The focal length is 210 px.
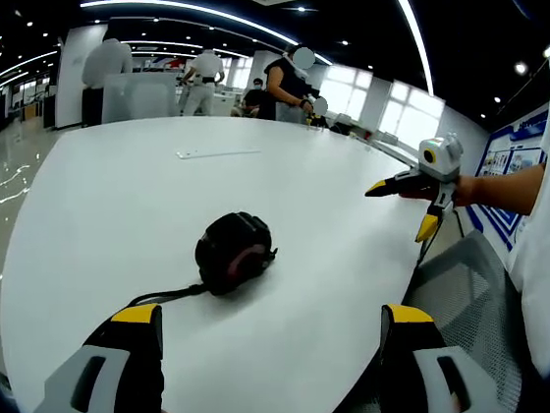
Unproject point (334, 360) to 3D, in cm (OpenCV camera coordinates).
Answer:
(6.3, 16.6, 17.2)

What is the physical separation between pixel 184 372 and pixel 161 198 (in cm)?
30.1

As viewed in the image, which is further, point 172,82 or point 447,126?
point 447,126

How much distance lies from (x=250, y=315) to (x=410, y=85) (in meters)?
6.478

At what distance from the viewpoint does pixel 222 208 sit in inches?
14.37

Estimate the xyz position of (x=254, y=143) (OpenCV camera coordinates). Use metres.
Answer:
(-0.080, -0.250, 0.790)

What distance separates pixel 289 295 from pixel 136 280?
0.627ft

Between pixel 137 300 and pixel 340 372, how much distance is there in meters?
0.229

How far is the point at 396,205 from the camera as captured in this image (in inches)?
24.72

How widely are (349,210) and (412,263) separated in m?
0.201

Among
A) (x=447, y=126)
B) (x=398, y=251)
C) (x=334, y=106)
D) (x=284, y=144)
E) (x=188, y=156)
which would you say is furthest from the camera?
(x=334, y=106)

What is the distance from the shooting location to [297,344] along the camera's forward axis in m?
0.185

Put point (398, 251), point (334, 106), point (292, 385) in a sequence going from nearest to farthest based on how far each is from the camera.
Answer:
point (292, 385)
point (398, 251)
point (334, 106)

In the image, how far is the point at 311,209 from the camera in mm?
443

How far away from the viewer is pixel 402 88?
4.288 m

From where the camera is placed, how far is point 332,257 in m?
0.325

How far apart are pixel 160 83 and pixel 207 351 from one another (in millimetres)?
1228

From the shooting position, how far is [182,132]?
0.735 metres

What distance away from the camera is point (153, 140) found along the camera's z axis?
1.975ft

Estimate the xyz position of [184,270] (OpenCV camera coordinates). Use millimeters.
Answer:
(-114, 79, 232)

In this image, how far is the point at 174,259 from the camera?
0.796 feet

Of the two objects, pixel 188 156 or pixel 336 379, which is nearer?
pixel 336 379
